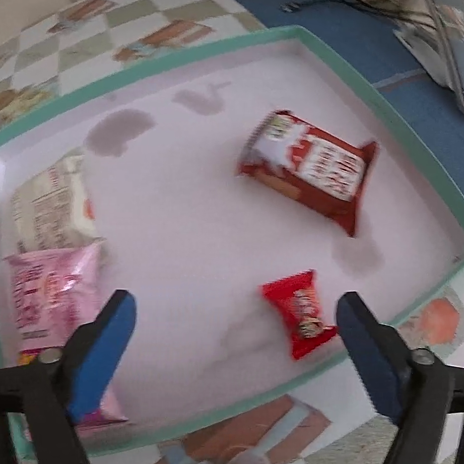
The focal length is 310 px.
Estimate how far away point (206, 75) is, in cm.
23.9
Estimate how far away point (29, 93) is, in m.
0.251
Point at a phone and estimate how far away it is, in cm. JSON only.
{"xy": [460, 40], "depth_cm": 21.0}
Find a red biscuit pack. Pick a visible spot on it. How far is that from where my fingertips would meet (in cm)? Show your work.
Where the fingertips would meet: pixel (235, 294), depth ≈ 12.9 cm
Red biscuit pack: pixel (290, 155), depth ≈ 16.7 cm
Ahead = object depth - fingertip depth = 16.7 - 12.9 = 3.8 cm
Right of the fingertips ≈ 3.1 cm
Down from the fingertips ≈ -6.7 cm
Distance = sqrt(ahead^2 + right^2 + down^2) = sqrt(3.8^2 + 3.1^2 + (-6.7)^2) = 8.3 cm
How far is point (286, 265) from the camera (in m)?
0.165
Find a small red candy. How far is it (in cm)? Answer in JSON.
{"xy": [292, 296], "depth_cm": 14.4}
